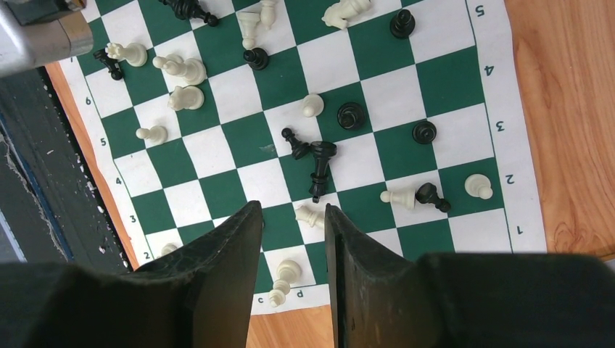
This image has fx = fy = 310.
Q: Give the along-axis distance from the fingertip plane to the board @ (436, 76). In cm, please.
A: 9.9 cm
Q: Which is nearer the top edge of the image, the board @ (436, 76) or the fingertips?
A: the board @ (436, 76)
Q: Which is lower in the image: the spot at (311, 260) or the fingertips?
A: the spot at (311, 260)
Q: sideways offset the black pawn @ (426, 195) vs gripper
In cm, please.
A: right: 9.0 cm
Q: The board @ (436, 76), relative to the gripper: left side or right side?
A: right
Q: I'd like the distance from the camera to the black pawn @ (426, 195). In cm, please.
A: 21.6 cm
